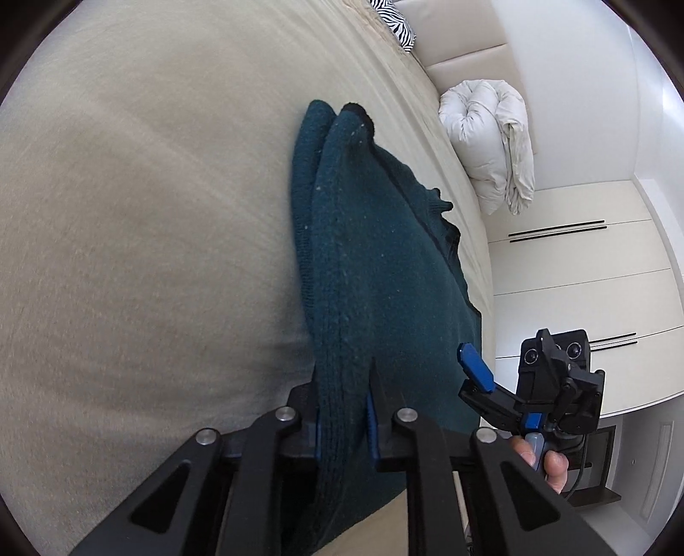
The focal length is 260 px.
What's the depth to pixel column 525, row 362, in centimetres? Depth: 21.5 centimetres.
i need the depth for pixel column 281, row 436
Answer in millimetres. 68 millimetres.
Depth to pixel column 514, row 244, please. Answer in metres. It's about 1.848 metres away.
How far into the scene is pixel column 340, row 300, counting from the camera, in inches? Close to 4.1 inches.
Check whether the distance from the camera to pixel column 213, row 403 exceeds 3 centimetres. Yes
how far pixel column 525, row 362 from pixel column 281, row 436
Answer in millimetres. Best guess: 254 millimetres.
